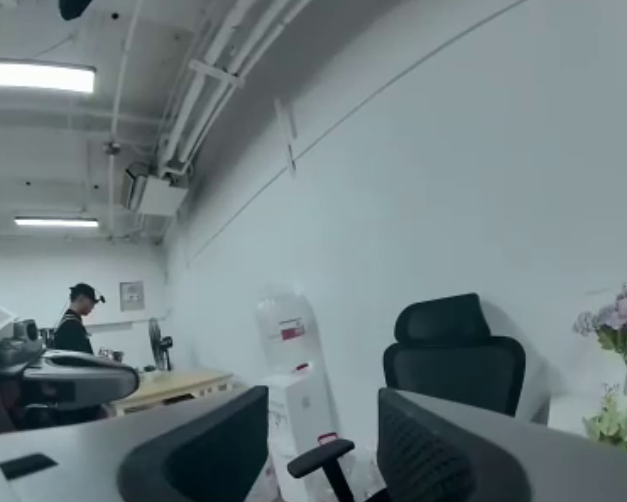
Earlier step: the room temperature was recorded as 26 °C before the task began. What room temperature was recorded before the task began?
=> The recorded room temperature was 26 °C.
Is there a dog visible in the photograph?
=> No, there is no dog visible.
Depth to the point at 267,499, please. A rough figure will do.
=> Around 1.2 m.
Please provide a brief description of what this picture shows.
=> The picture shows an indoor workspace with light-coloured walls, exposed ceiling pipes, black office chairs, desks, flowers and a person in a dark cap in the background.
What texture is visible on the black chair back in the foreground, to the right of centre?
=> A perforated, mesh-like texture
